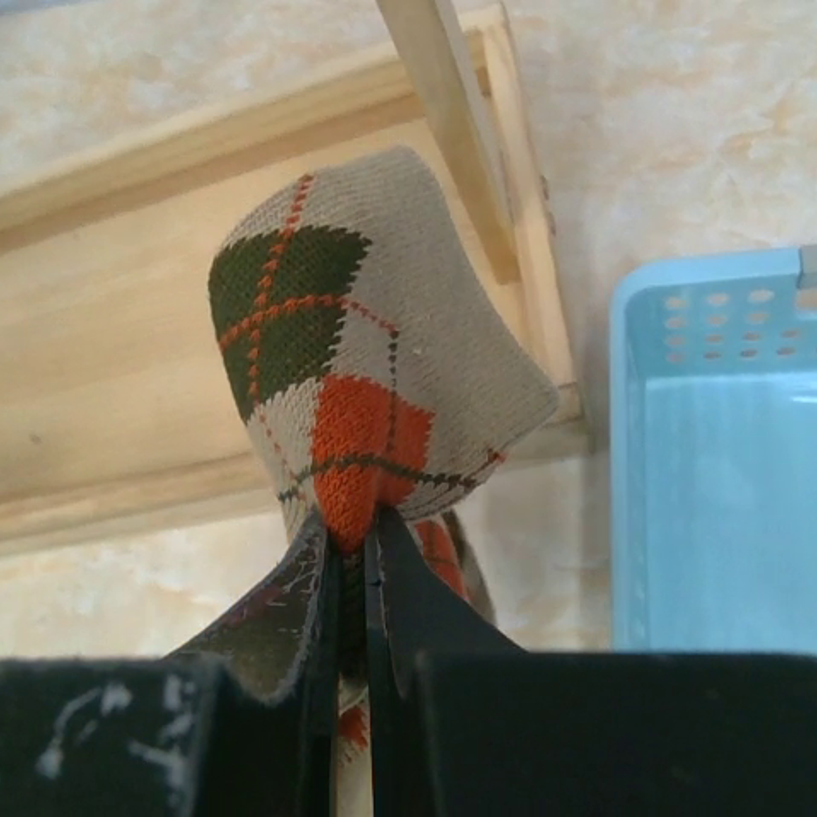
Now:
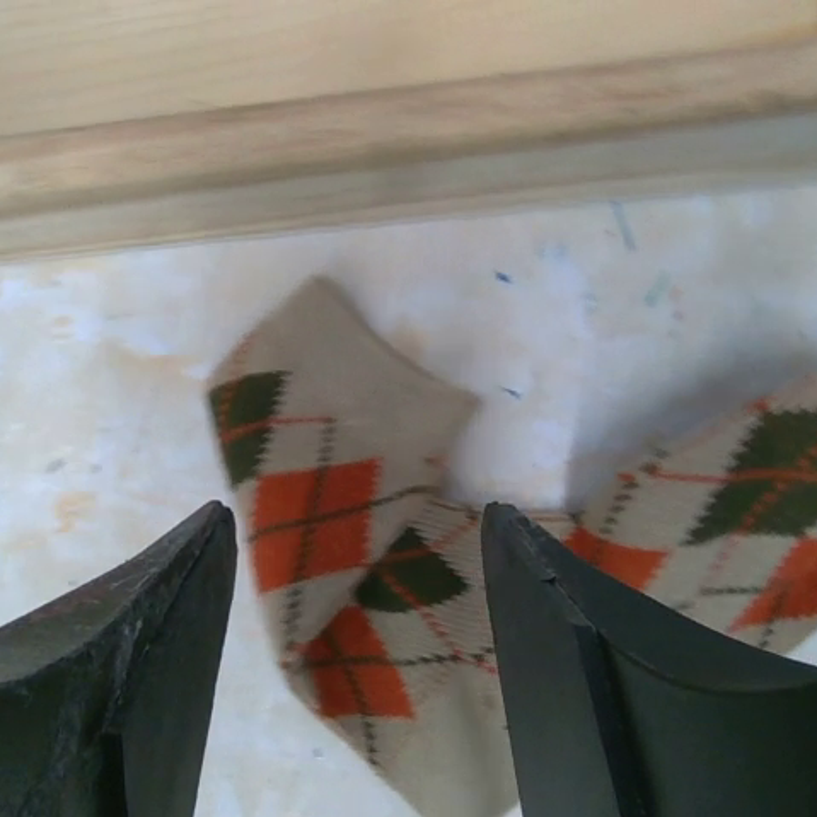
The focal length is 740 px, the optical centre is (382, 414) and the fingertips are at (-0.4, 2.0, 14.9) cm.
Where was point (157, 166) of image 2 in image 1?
[157, 496]
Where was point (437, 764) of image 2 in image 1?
out of view
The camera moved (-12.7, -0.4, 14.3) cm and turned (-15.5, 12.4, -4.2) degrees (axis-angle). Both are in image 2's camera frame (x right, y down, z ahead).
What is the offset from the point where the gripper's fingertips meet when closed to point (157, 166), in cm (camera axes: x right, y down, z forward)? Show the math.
Same point in image 1: (157, 496)
Lens distortion: small
Without the rotation = (157, 496) rotated by (15.5, -12.4, 4.2) degrees = (-36, 267)
Parallax in x = -36 - 157 = -193 px
Pixels from centre = -36 - 382 = -418 px
Depth = (focal length * move right - pixels from centre * move ahead) / parallax = (740 * (-12.7) - (-418) * 14.3) / (-193) = (-9398 - (-5977.4)) / (-193) = -3420.6 / (-193) = 17.7 cm
Right of the camera = (x - centre x) * depth / focal length = (157 - 382) * 17.7 / 740 = -5.4 cm
Down from the camera = (y - centre y) * depth / focal length = (166 - 414) * 17.7 / 740 = -5.9 cm
From the fingertips = (right, down, depth) - fingertips = (-5.4, -5.9, 17.7) - (-0.4, 2.0, 14.9) = (-5.0, -7.9, 2.8) cm
Would closing now pinch that exact spot? no
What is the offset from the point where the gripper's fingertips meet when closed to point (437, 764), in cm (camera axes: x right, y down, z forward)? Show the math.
Same point in image 1: out of view, so can't triangulate
Estimated depth ~ 20.4 cm
Right of the camera = (x - centre x) * depth / focal length = (437 - 382) * 20.4 / 740 = 1.5 cm
Down from the camera = (y - centre y) * depth / focal length = (764 - 414) * 20.4 / 740 = 9.6 cm
From the fingertips = (right, down, depth) - fingertips = (1.5, 9.6, 20.4) - (-0.4, 2.0, 14.9) = (1.9, 7.6, 5.5) cm
Would closing now pinch that exact spot? no
